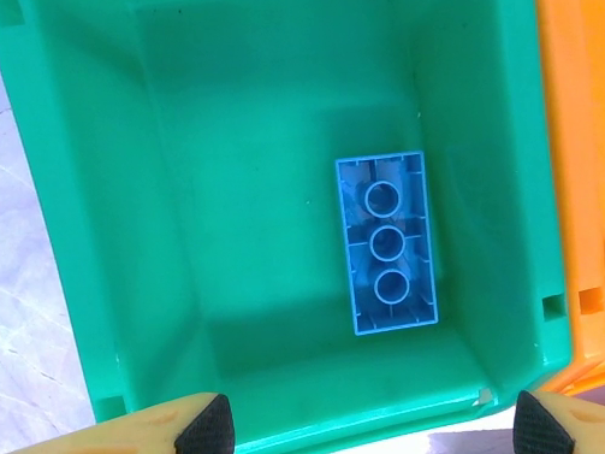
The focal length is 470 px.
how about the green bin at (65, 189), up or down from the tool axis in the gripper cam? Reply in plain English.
Direction: up.
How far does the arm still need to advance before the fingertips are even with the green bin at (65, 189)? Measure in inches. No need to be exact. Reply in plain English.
The green bin at (65, 189) is 1 in ahead.
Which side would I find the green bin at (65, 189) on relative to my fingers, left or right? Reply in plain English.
It's left for the green bin at (65, 189).
